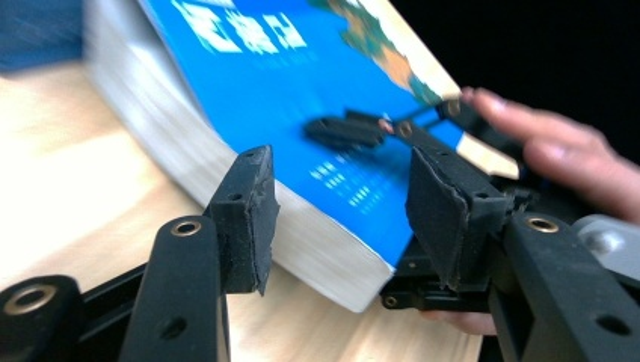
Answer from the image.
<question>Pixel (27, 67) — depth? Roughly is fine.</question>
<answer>14 centimeters or so.</answer>
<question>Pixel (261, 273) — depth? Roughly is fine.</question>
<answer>9 centimeters or so.</answer>
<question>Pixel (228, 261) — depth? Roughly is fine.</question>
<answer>8 centimeters or so.</answer>
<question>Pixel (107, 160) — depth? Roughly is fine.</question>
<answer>14 centimeters or so.</answer>
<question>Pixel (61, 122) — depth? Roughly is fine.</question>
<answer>14 centimeters or so.</answer>
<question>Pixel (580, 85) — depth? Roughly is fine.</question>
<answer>51 centimeters or so.</answer>
